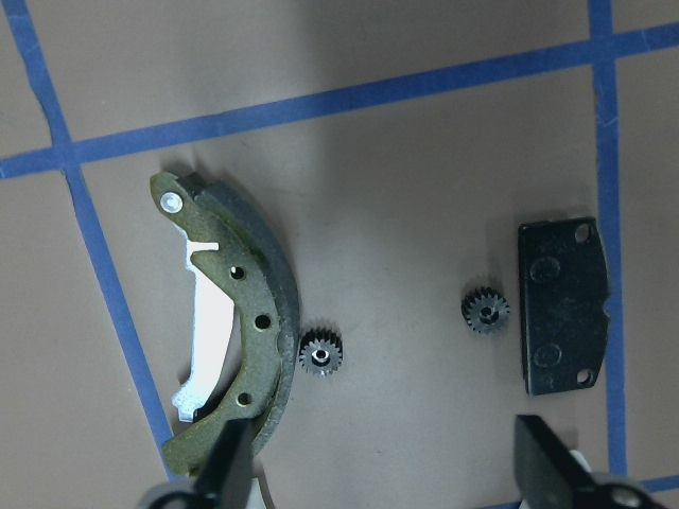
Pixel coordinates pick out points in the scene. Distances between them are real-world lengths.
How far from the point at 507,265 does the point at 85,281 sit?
0.20 meters

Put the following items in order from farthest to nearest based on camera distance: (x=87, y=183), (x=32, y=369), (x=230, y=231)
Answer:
(x=32, y=369) > (x=87, y=183) > (x=230, y=231)

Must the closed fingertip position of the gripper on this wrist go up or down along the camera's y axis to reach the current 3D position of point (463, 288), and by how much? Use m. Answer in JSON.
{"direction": "up", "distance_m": 0.041}

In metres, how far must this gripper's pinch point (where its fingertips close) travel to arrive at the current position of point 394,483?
0.14

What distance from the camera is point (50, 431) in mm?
262

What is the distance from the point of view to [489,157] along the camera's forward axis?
0.23m

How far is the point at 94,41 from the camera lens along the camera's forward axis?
208 mm

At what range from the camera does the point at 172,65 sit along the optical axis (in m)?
0.21

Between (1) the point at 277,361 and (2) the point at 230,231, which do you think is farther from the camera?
(1) the point at 277,361

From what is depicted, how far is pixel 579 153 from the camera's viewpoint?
22.5 cm

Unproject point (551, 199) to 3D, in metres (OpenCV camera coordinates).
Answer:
(0.098, -0.027, 0.231)

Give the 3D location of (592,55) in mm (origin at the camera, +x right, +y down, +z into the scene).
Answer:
(109, -87, 213)

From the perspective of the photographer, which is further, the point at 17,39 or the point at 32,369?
the point at 32,369

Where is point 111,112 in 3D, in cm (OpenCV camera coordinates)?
(-10.1, -6.3, 21.6)

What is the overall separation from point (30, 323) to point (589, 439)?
0.30 meters

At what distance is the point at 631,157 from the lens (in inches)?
8.89

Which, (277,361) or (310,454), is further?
(310,454)

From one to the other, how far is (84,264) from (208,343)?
0.07 m

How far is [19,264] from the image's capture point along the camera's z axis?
0.23 metres

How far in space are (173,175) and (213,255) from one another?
0.04 m

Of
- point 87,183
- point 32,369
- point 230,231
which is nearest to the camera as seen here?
point 230,231

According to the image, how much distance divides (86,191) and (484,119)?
18.4 cm

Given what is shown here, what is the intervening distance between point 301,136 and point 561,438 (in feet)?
0.70

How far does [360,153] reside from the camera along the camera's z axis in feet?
0.73

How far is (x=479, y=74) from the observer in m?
0.21

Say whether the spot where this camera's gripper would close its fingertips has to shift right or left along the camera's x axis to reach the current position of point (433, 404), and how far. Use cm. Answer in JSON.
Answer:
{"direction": "right", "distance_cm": 3.6}

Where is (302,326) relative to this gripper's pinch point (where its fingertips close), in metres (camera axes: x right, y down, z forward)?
(-0.032, -0.022, 0.087)
